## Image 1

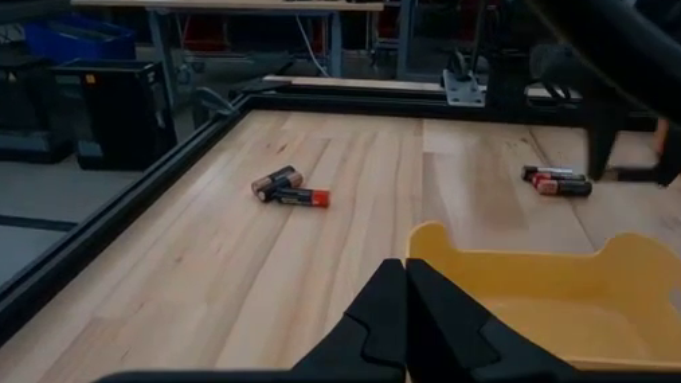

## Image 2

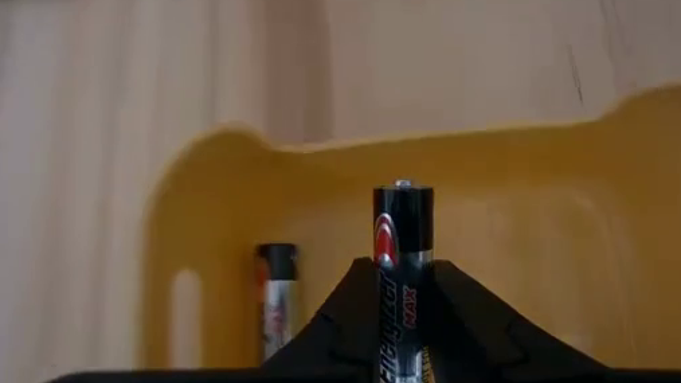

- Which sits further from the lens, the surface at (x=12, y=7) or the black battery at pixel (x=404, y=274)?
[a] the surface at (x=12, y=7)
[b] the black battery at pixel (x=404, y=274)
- [a] the surface at (x=12, y=7)
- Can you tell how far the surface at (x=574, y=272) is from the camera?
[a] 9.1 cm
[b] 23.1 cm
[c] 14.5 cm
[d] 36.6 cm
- [c] 14.5 cm
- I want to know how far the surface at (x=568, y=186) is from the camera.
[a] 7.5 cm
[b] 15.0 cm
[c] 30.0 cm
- [b] 15.0 cm
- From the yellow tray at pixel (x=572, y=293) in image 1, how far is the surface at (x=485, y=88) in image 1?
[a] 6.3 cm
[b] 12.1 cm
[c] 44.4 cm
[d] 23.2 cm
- [c] 44.4 cm
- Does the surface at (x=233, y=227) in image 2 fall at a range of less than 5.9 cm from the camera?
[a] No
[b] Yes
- [a] No
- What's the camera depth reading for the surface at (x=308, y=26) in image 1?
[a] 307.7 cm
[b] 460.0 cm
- [a] 307.7 cm
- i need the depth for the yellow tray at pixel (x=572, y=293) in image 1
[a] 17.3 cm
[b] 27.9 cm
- [b] 27.9 cm
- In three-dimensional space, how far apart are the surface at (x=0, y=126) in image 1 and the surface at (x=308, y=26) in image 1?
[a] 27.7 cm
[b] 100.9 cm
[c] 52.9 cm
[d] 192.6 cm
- [d] 192.6 cm
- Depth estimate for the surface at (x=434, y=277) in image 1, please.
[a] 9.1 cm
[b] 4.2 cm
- [a] 9.1 cm
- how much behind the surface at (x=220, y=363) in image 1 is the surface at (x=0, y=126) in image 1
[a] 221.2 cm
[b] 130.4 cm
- [a] 221.2 cm
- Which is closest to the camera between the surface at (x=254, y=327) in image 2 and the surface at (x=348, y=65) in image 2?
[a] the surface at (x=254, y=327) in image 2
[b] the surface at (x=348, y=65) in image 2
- [a] the surface at (x=254, y=327) in image 2
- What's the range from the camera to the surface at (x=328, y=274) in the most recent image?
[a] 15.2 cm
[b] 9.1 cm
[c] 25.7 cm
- [a] 15.2 cm
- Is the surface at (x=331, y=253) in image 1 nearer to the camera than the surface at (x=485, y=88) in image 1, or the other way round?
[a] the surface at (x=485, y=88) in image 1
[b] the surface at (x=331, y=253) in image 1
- [b] the surface at (x=331, y=253) in image 1
